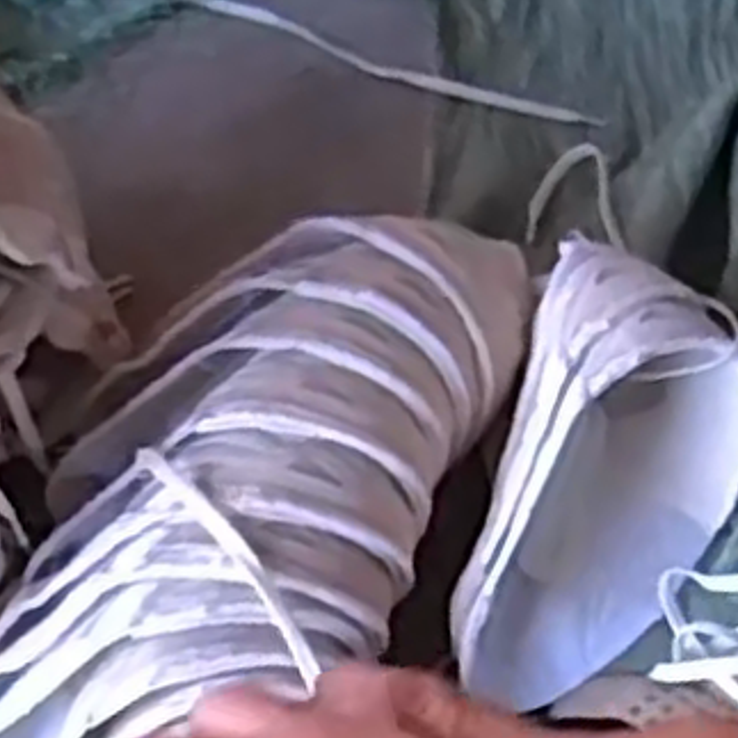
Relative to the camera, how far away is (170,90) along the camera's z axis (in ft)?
3.436

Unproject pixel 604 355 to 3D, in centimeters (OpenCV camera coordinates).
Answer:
(12.2, -0.7, 73.9)

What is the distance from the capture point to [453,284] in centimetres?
79.6

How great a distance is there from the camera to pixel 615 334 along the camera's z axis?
0.747 meters

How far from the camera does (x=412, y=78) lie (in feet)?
3.451

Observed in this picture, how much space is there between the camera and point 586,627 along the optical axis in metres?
0.794

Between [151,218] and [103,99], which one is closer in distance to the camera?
[151,218]

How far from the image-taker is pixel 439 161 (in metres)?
1.007

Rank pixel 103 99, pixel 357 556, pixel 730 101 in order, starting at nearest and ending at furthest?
pixel 357 556, pixel 730 101, pixel 103 99

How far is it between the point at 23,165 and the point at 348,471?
0.705 ft

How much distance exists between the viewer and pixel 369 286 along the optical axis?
0.785 meters

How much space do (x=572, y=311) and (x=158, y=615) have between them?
10.48 inches

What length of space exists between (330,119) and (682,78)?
271 mm

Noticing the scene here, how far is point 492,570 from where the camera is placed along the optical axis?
0.751 m

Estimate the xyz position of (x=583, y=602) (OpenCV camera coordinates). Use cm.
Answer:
(12.0, 13.0, 80.0)

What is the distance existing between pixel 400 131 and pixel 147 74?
0.640ft

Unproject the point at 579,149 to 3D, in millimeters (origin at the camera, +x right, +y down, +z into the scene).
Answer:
(147, -154, 993)

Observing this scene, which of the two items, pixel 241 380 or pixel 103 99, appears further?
pixel 103 99

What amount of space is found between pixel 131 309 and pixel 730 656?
17.85 inches

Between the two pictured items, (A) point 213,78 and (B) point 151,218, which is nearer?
(B) point 151,218

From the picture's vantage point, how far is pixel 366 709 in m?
0.298

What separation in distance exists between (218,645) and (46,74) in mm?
537

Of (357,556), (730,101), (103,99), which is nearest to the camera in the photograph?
(357,556)
